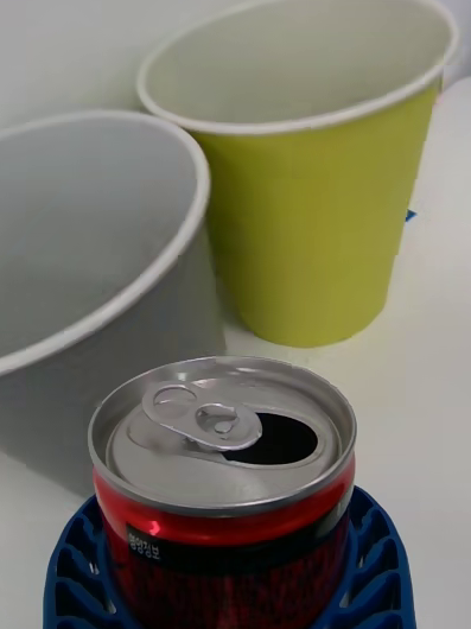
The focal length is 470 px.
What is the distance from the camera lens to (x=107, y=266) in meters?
0.36

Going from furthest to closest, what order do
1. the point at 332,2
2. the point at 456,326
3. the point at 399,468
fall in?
the point at 456,326
the point at 332,2
the point at 399,468

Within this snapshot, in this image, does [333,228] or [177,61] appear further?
[177,61]

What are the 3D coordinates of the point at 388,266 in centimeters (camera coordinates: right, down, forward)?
(12.6, -3.9, 38.6)

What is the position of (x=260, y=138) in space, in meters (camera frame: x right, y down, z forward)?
(0.013, -0.093, 0.249)

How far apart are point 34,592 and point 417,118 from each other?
15.87 inches

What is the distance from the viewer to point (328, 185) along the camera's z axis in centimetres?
28.0

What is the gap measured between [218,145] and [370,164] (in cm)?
9.0

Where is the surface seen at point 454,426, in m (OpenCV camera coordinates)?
(0.168, 0.086, 0.352)

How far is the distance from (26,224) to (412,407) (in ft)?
1.06

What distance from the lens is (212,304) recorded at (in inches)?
11.05

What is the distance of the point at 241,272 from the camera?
1.195 feet

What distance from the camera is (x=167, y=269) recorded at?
7.71 inches

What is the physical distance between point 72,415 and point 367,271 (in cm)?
24.3

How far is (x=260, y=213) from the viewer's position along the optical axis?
0.30m

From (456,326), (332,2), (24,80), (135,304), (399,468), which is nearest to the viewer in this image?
(135,304)

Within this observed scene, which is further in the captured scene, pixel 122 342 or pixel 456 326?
pixel 456 326

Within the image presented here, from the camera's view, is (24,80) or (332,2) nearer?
(24,80)

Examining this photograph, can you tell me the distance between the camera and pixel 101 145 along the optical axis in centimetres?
30.1

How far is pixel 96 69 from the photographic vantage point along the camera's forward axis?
0.34 meters

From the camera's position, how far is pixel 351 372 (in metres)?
0.40

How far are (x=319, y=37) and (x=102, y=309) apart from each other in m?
0.33

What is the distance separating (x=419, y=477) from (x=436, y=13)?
1.012 feet
